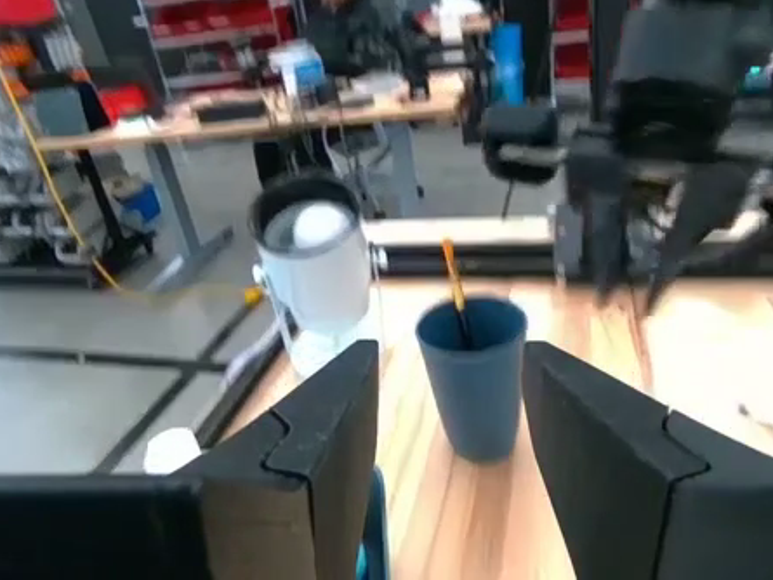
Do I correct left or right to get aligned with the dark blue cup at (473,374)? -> right
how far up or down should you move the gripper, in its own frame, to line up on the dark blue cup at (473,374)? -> down by 153 millimetres
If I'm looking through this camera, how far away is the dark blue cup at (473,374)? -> 408 millimetres
